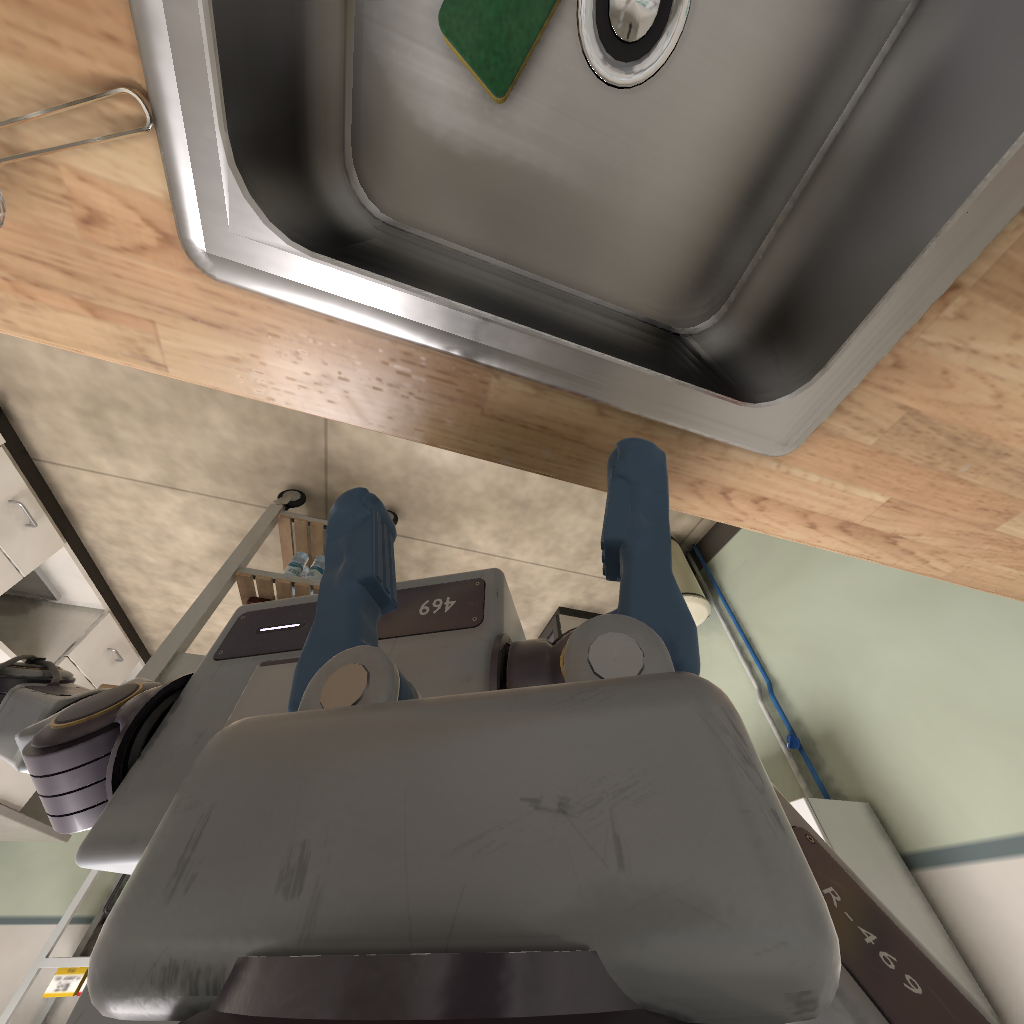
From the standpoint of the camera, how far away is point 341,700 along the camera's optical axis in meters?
0.066

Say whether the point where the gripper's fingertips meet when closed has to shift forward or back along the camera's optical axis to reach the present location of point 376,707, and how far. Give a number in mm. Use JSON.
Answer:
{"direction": "back", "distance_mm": 72}

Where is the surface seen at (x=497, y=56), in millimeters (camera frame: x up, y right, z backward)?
(360, -11, -290)

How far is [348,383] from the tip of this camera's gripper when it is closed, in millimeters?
259

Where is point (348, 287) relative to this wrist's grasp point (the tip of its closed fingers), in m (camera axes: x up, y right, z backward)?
(0.157, -0.114, -0.147)

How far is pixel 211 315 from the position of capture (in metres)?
0.282

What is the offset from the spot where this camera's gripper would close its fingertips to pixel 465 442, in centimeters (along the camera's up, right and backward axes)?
(6.0, -3.9, -23.3)

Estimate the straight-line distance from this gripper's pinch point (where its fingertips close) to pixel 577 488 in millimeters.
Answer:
1434

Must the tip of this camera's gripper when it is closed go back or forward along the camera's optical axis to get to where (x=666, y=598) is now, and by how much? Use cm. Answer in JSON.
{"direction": "back", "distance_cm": 5.1}

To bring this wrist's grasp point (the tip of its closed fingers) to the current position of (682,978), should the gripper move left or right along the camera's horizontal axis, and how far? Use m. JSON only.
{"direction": "right", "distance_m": 0.019}

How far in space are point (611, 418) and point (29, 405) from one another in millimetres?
2007

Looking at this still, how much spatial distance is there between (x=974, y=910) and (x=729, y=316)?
4.223ft

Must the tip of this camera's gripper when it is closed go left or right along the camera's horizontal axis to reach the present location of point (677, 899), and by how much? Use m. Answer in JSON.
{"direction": "right", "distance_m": 0.020}

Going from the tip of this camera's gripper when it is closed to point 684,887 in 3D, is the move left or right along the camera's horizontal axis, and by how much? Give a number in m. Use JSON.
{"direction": "right", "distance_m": 0.021}

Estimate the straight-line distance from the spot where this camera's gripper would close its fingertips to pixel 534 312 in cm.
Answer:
26.6

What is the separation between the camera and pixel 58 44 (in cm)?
19.7

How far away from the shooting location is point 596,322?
37.1 cm

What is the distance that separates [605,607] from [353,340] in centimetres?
200.8

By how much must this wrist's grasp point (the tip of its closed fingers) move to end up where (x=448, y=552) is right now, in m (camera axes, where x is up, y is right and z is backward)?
(-0.202, -0.300, -1.642)

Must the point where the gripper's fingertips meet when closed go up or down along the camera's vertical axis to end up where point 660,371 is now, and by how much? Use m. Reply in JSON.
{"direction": "up", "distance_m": 0.115}
